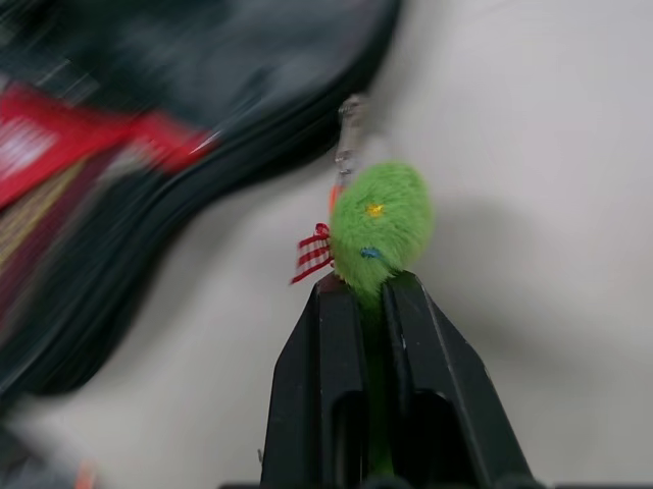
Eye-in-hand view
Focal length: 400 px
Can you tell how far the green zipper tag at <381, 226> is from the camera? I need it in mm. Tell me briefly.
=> It's about 86mm away.
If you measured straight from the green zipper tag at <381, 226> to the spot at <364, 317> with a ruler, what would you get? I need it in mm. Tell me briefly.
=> About 20mm apart.
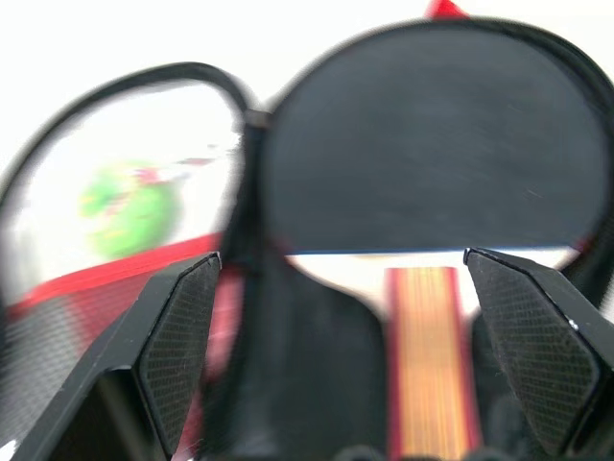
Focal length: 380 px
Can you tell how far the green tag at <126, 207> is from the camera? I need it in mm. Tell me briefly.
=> It's about 245mm away.
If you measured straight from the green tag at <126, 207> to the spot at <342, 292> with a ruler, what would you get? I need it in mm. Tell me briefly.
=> About 157mm apart.
